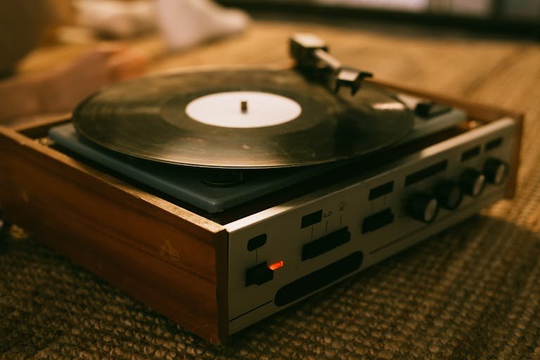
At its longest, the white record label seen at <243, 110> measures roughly 102 mm.
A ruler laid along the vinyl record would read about 290 mm.
